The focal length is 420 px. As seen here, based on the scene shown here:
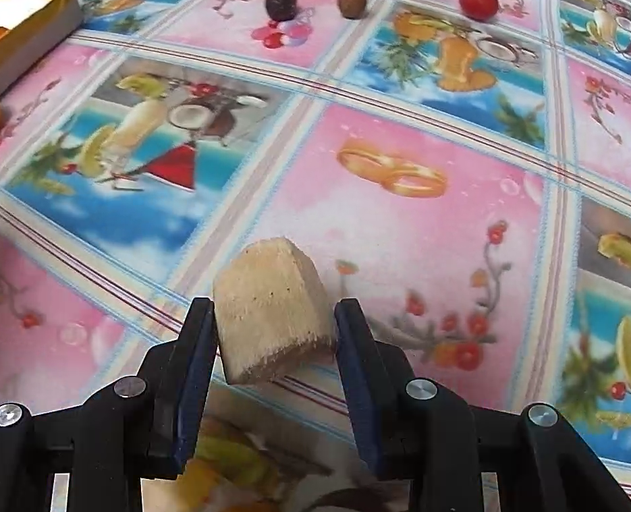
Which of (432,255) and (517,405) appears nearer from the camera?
(517,405)

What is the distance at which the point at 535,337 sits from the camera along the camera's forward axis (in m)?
0.152

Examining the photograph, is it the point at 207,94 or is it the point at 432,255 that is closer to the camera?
the point at 432,255

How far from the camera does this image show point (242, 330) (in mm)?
106

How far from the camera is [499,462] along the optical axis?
6.9 centimetres

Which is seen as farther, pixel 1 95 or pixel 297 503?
pixel 1 95

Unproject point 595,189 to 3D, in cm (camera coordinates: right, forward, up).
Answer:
(15.7, 19.0, 3.1)

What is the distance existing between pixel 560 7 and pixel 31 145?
1.477ft

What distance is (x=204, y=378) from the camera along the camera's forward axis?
95mm

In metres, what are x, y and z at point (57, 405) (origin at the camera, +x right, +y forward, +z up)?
(-0.098, 0.133, -0.062)

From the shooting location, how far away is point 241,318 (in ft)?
0.350

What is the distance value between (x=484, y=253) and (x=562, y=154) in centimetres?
9.1

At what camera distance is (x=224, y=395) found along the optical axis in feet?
0.464

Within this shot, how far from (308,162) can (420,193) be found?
55 millimetres

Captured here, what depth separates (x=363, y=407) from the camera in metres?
0.083

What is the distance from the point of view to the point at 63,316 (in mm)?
151

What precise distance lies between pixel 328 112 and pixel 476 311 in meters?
0.126
